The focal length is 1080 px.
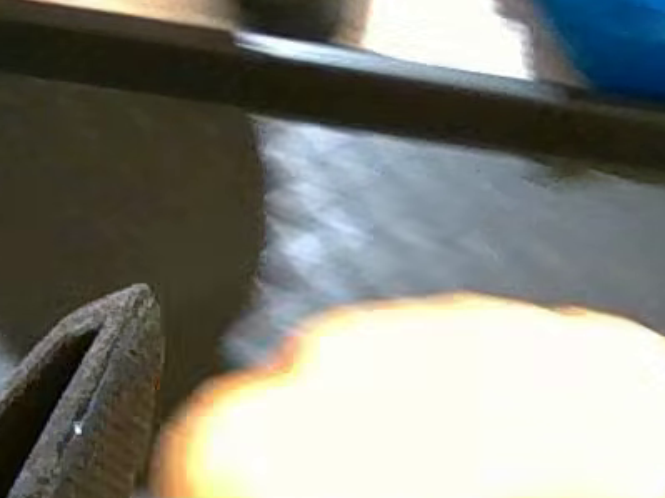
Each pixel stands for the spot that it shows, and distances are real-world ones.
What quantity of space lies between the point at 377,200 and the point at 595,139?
51 millimetres

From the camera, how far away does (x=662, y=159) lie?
0.783ft

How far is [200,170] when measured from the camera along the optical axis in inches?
9.36

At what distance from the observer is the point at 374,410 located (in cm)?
15.8

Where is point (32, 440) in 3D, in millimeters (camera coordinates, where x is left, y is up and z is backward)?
(25, -17, -96)

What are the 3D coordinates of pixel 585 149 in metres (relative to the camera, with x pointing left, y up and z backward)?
(-0.057, 0.022, -0.240)

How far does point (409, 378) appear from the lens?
16.2cm

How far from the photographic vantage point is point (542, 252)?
0.231 m

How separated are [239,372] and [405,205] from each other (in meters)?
0.052

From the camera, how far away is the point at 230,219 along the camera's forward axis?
0.232 m

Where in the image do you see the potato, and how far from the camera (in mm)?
[445, 492], 151 mm

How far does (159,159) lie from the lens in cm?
23.9

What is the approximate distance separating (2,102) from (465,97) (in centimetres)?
9.8

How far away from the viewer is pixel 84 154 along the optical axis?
239 millimetres
